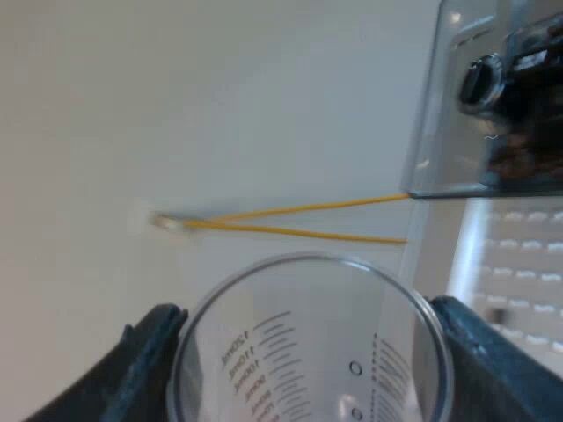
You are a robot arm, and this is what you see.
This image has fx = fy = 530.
- From where this photo was taken, how far away is the spot at pixel (361, 343) in cm? Tell me briefly.
- 12.9 cm from the camera.
- From where this photo was taken, how far away is the spot at pixel (239, 315) in cm? Tell me briefly.
- 12.4 cm from the camera.
- From where this photo was taken, how far away is the spot at pixel (174, 316) in cm? Tell me briefly.
- 10.9 cm from the camera.
- From where this photo was taken, how far away is the spot at pixel (440, 396) in cm? Tell me briefly.
- 10.5 cm from the camera.
